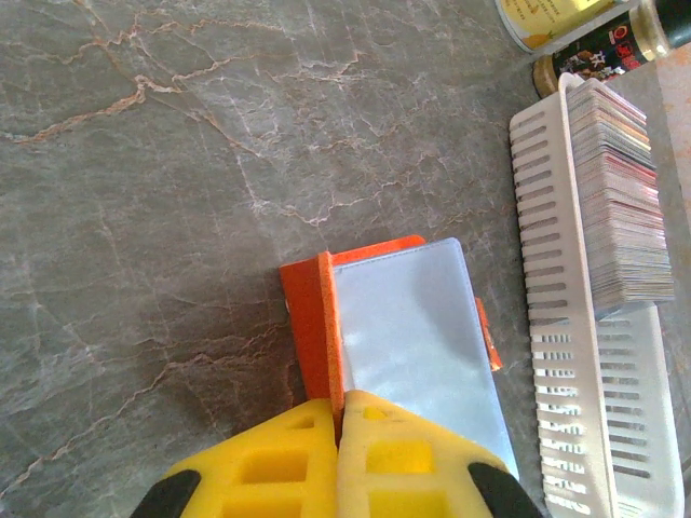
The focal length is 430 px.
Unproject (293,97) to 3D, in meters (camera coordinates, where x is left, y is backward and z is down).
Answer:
(0.019, -0.174, -0.067)

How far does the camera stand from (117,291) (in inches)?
4.82

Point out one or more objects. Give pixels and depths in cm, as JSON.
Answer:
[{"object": "cards", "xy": [621, 194], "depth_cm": 23.6}, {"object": "mottled stone table", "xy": [162, 216], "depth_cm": 13.4}, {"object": "white tray", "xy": [561, 356], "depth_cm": 23.5}, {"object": "card holder", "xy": [416, 324], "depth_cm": 15.4}]

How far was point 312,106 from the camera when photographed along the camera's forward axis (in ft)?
0.591

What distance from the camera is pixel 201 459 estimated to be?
0.216 feet

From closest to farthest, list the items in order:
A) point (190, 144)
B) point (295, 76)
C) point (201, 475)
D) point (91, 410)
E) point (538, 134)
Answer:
point (201, 475) → point (91, 410) → point (190, 144) → point (295, 76) → point (538, 134)

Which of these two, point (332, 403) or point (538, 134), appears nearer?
point (332, 403)

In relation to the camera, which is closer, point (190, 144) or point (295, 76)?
point (190, 144)

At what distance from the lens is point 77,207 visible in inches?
4.71

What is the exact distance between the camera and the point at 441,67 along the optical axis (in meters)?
0.246

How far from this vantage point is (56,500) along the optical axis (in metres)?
0.106

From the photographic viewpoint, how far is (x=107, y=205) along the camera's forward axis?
124 millimetres

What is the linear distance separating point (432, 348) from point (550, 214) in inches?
5.57

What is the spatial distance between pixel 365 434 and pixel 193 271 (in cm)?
8.7

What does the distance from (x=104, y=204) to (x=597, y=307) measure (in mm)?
232

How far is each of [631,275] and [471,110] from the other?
129mm

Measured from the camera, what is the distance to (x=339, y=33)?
198 mm

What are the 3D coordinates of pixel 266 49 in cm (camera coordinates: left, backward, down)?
(3.0, -17.0, -8.5)
